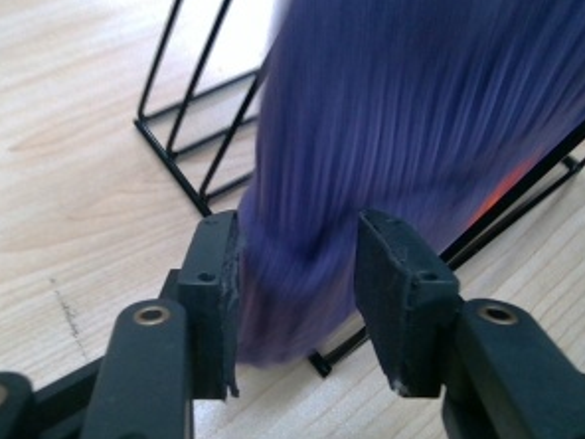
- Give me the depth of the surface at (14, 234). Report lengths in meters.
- Roughly 0.186 m
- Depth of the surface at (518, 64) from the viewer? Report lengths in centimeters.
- Roughly 11.5 cm
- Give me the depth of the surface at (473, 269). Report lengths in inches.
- Roughly 8.3 in
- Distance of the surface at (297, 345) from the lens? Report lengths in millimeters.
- Roughly 147 mm
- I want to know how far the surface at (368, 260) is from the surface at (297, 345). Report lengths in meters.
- Roughly 0.064 m
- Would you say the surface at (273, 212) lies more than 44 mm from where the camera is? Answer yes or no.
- Yes
